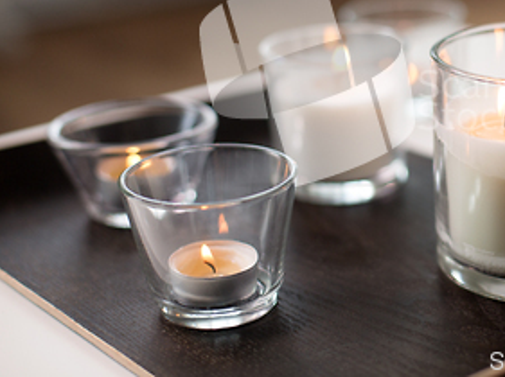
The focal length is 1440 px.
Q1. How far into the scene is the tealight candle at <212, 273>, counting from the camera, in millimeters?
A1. I'd say 613 millimeters.

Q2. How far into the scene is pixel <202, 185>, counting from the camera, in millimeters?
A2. I'd say 669 millimeters.

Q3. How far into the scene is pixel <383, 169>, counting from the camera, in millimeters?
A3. I'd say 762 millimeters.

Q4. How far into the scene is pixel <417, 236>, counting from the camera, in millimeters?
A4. I'd say 699 millimeters.

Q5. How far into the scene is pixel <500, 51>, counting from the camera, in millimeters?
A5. I'd say 683 millimeters.

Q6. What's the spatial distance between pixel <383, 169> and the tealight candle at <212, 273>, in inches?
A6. 6.6 inches

